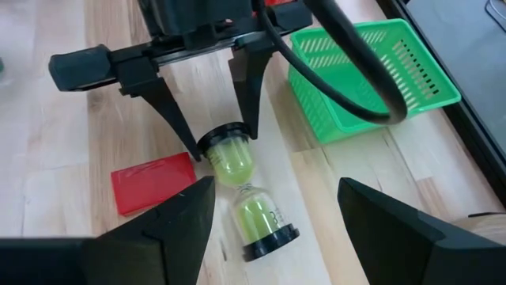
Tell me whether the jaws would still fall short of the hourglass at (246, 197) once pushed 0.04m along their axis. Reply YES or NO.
YES
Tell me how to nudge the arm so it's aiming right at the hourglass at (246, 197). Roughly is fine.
left by 0.02m, down by 0.06m
